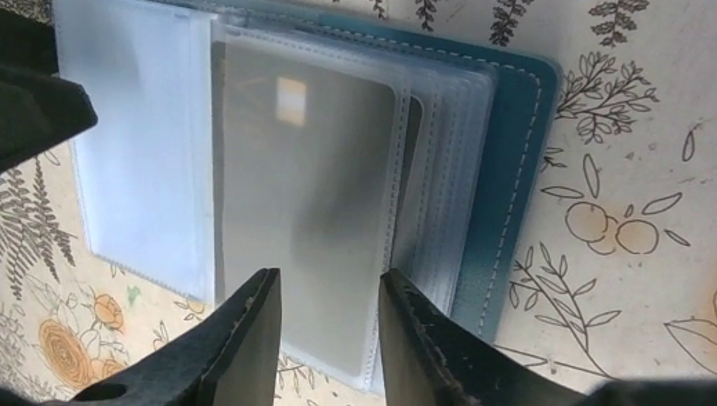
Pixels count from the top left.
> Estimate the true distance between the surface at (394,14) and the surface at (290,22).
Approx. 0.030 metres.
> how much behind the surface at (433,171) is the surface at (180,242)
Approx. 0.056 metres.
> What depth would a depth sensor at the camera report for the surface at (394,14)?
Approx. 0.140 metres.
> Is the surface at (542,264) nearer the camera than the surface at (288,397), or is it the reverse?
The surface at (542,264).
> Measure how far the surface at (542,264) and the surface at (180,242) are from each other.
Approx. 0.117 metres.
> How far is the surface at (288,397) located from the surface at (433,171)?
Approx. 0.108 metres.
